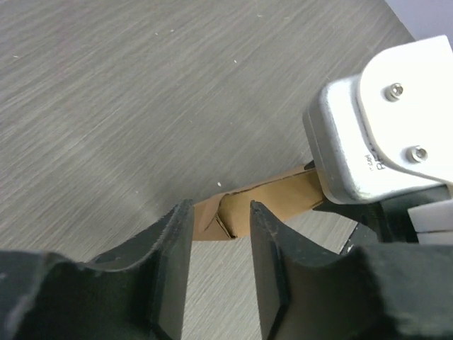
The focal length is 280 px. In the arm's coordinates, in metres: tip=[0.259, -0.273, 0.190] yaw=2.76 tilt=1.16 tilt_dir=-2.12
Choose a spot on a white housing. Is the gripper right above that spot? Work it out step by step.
White housing: pixel (382, 134)
Spot straight below the gripper: (168, 225)
Gap right in the image ≈ 0.020 m
Gap up in the image ≈ 0.010 m
Image right, in the arm's axes = (cos(yaw), sin(yaw)) = (cos(2.76), sin(2.76)) = (-0.928, 0.372)
Image up, in the arm's axes = (-sin(yaw), cos(yaw)) = (-0.372, -0.928)
Move = gap right * image right + gap up * image up = 0.020 * (-0.928, 0.372) + 0.010 * (-0.372, -0.928) = (-0.022, -0.002) m
New position = tip + move = (0.259, -0.273) + (-0.022, -0.002) = (0.237, -0.275) m
Distance to move = sqrt((-0.022)^2 + (-0.002)^2) = 0.022 m
Lined up (within 0.02 m)? 0.022 >= 0.02, so no
